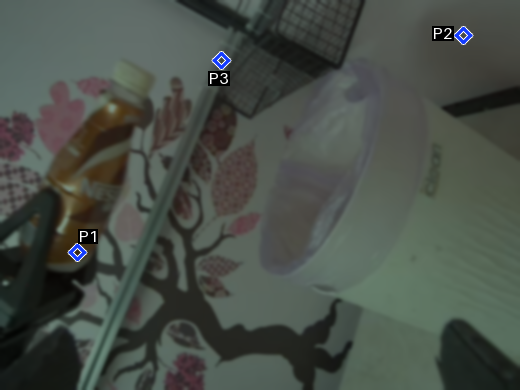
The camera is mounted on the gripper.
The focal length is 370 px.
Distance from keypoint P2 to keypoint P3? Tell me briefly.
Best guess: 433 millimetres.

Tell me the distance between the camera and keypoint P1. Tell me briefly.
Around 321 millimetres.

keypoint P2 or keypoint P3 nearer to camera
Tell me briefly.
keypoint P2

